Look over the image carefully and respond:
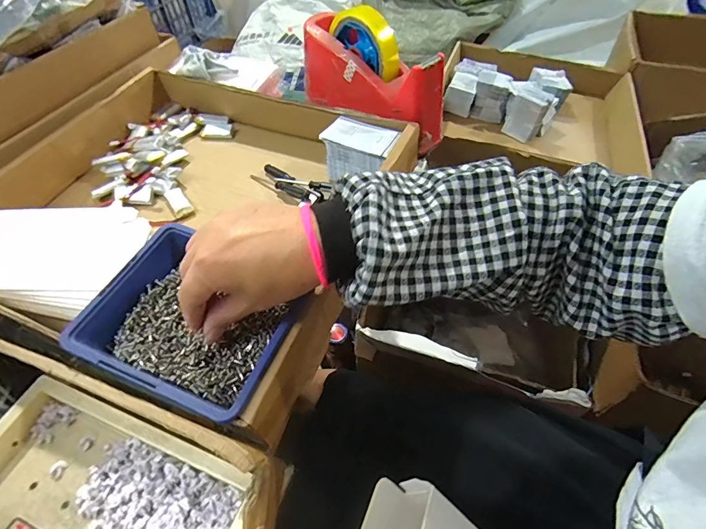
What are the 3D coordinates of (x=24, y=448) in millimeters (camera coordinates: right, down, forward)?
(-234, 131, 277)

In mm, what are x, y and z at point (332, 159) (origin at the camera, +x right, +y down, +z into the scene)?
(-23, -116, 428)

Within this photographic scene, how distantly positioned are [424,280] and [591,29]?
1.22 meters

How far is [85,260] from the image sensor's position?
341mm

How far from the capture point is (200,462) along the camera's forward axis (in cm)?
25.0

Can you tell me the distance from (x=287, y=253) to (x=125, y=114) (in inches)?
15.72

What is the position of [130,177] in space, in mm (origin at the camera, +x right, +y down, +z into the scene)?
(-254, -100, 444)

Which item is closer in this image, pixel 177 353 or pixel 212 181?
pixel 177 353

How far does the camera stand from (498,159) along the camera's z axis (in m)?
0.26

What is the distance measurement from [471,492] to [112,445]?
12.73 inches

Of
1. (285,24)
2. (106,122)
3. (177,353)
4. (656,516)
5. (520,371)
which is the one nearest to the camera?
(656,516)

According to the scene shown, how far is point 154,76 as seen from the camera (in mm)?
517

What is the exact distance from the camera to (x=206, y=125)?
506mm

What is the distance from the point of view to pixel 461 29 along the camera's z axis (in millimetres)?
1191

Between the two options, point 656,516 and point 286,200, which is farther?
point 286,200

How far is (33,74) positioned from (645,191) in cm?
59.1

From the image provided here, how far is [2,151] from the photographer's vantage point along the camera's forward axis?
1.365 ft

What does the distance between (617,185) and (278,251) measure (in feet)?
0.73

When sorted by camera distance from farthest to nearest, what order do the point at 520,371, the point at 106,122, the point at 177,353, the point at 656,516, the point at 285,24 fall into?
the point at 285,24 → the point at 520,371 → the point at 106,122 → the point at 177,353 → the point at 656,516

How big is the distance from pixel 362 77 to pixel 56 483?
0.46m

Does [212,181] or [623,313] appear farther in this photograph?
[212,181]

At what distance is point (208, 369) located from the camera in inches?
10.96

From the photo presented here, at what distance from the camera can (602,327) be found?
0.835ft
